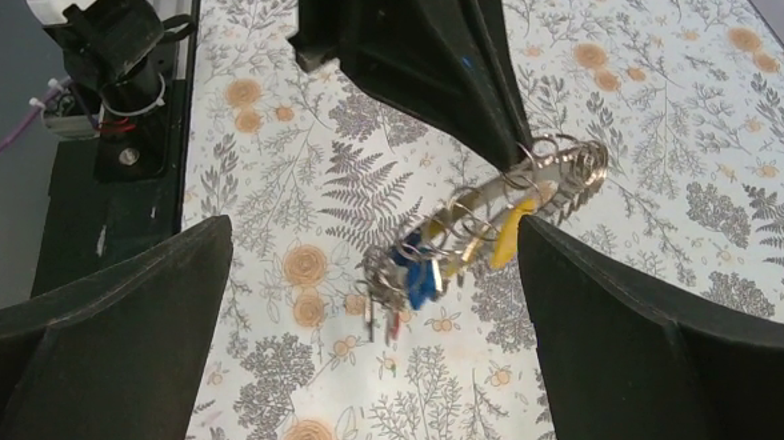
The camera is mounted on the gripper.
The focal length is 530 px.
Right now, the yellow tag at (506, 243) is 10.4 cm from the gripper tips.
